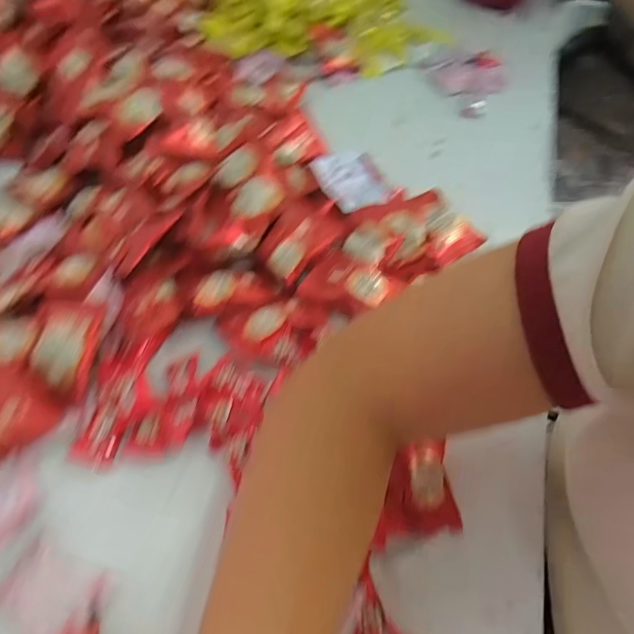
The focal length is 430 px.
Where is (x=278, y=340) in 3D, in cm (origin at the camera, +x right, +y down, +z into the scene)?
(-2.9, 1.7, 33.3)

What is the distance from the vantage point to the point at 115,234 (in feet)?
1.187

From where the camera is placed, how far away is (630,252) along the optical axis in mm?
156

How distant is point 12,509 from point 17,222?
26.8 cm

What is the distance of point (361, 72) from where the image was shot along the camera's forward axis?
58.6 centimetres

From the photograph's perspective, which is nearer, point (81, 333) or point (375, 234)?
point (81, 333)

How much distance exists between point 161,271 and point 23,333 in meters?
0.107

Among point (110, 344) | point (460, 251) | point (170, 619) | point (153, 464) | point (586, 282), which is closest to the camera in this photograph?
point (586, 282)

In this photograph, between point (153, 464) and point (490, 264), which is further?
point (153, 464)

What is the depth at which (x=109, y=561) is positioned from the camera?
0.269 meters

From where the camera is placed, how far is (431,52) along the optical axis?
1.929ft

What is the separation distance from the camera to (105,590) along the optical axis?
0.853 feet

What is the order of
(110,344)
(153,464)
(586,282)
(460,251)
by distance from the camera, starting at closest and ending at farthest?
(586,282)
(153,464)
(110,344)
(460,251)

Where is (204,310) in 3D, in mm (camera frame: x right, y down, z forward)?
(-88, -6, 344)

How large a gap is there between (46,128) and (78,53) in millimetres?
87

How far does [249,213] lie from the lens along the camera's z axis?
388mm

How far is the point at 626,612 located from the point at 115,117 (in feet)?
1.736

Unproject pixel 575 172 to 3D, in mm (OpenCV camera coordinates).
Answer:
(491, -275, 797)

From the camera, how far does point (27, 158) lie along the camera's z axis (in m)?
0.476

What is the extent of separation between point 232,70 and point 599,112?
674 millimetres

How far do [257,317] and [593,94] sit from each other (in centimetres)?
81.1

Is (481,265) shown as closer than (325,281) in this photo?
Yes

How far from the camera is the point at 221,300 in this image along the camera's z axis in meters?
0.348
